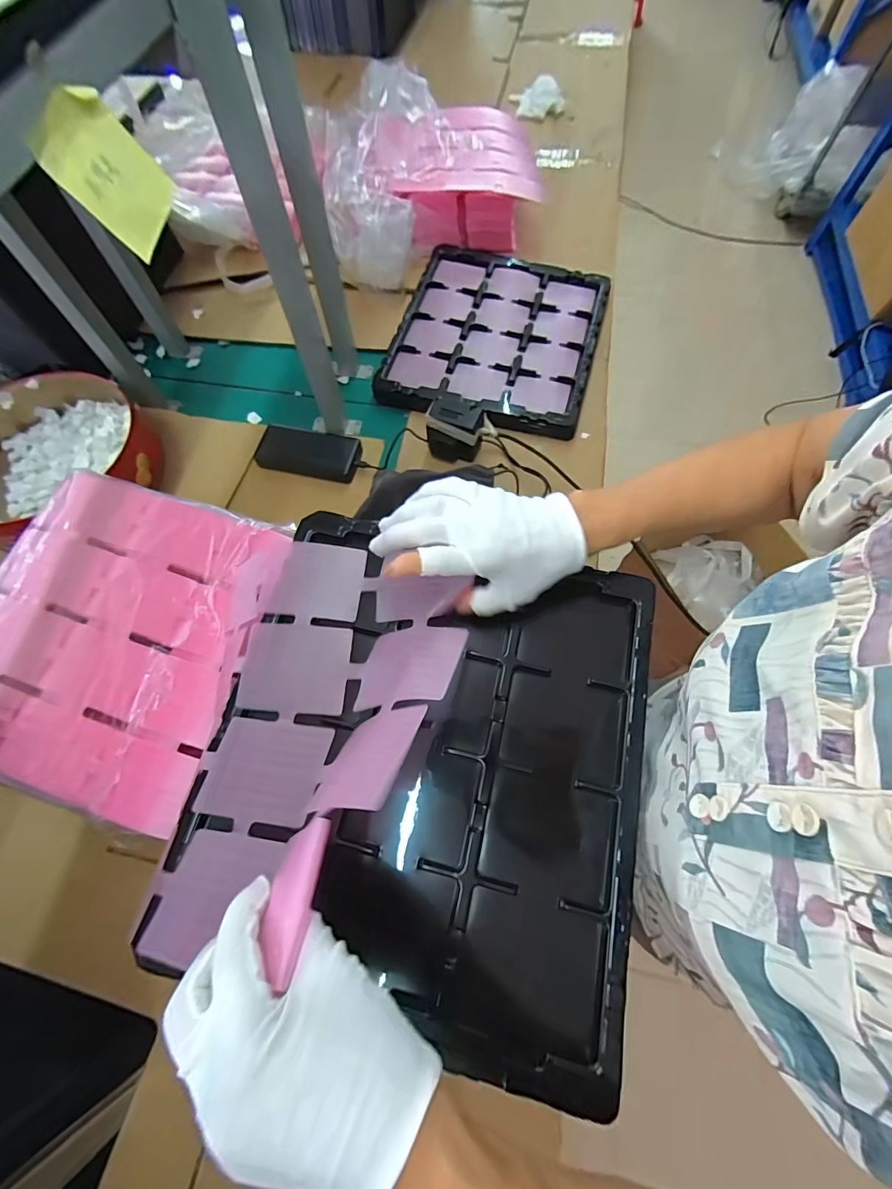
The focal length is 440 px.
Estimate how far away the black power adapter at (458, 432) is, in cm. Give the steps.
Edge pixels: (450, 392), (450, 463)
Physical size: about 10.7 cm
Size in the image = 463 - 392 = 71 px
Depth = focal length * physical size / size in the image = 440 * 10.7 / 71 = 66.3 cm
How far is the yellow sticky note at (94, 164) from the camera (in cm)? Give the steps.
Edge pixels: (45, 104), (166, 225)
Physical size: about 11.7 cm
Size in the image = sqrt((166 - 45)^2 + (225 - 104)^2) = 171 px
Depth = focal length * physical size / size in the image = 440 * 11.7 / 171 = 30.1 cm
